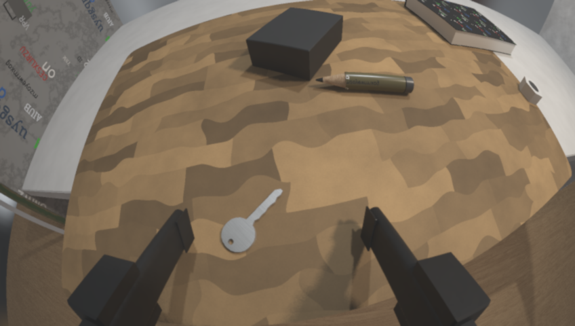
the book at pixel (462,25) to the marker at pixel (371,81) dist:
9.8 in
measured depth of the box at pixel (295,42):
6.8 in
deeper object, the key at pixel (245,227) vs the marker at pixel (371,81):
the marker
